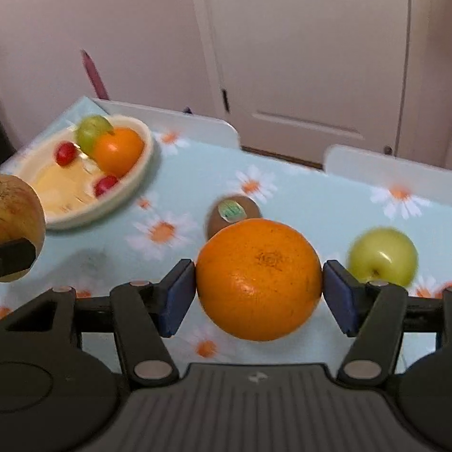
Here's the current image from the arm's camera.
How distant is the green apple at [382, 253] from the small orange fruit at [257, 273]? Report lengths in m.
0.146 m
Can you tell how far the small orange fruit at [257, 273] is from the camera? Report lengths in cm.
12.4 cm
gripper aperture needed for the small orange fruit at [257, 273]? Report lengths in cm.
4.8 cm
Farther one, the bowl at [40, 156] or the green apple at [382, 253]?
the bowl
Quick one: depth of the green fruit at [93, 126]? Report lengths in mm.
421 mm
